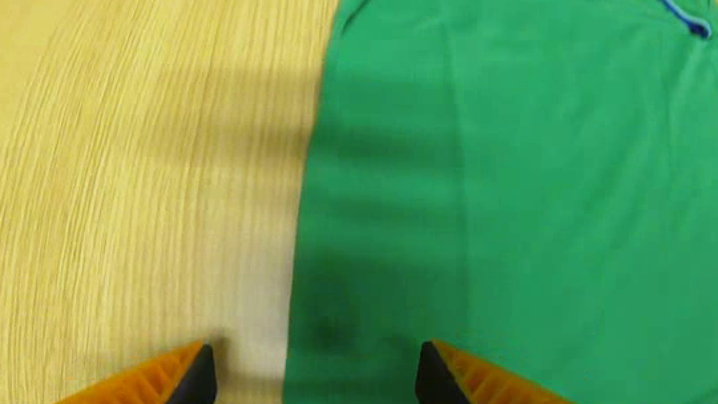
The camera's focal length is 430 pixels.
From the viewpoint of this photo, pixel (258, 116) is 0.187 meters away.
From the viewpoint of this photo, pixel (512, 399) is 0.105 meters away.
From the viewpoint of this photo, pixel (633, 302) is 0.177 meters away.
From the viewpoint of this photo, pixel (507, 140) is 0.195 meters away.
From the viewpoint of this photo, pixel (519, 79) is 0.208 meters away.
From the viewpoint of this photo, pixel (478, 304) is 0.171 meters away.
